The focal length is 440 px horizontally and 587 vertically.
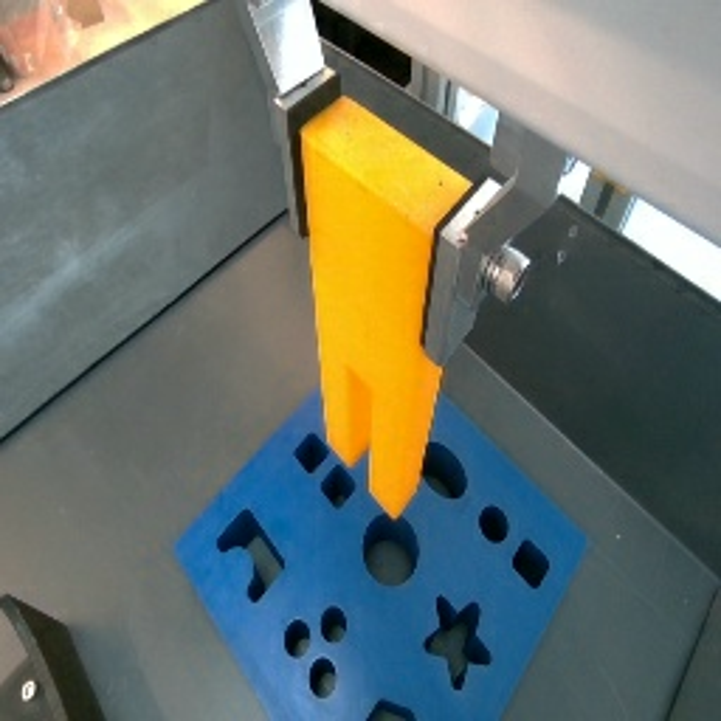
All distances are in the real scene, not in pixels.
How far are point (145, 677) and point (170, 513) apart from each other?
100 millimetres

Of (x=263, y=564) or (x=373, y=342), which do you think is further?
(x=263, y=564)

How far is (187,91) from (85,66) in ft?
0.341

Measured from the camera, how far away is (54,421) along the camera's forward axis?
1.457 feet

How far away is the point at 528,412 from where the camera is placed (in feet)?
1.446

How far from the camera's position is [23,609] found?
30.8 cm

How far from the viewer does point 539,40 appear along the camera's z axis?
6.7 centimetres

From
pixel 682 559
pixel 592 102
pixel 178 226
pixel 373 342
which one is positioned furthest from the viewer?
pixel 178 226

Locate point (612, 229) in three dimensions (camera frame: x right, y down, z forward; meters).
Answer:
(0.207, -0.078, 0.347)

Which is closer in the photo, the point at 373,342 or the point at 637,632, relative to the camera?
the point at 373,342

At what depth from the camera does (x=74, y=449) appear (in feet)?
1.410

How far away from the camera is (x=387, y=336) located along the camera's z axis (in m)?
0.150

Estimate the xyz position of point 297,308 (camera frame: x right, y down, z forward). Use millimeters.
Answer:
(-64, -45, 508)

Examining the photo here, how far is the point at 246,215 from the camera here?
557mm

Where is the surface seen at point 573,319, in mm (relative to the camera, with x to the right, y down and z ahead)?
(196, -27, 389)

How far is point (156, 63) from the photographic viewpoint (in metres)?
0.502

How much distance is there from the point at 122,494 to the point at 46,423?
0.367 feet

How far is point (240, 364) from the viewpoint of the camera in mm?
473

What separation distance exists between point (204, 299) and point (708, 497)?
1.669ft

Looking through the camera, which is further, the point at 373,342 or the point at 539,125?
the point at 373,342

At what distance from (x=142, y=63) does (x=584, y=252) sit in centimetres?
48.8

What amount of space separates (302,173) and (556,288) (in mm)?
321

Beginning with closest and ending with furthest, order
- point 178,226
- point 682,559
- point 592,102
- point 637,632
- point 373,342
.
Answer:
point 592,102 < point 373,342 < point 637,632 < point 682,559 < point 178,226
